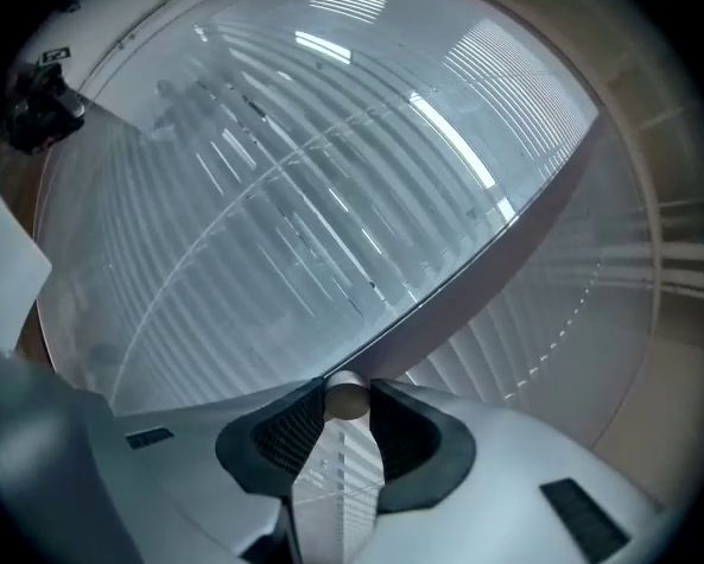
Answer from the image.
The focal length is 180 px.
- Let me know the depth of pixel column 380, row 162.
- 5.1 inches
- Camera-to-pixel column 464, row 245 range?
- 5.6 inches
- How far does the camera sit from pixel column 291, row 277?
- 5.2 inches
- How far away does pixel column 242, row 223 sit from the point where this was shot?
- 5.1 inches
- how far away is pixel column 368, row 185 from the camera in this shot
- 5.1 inches
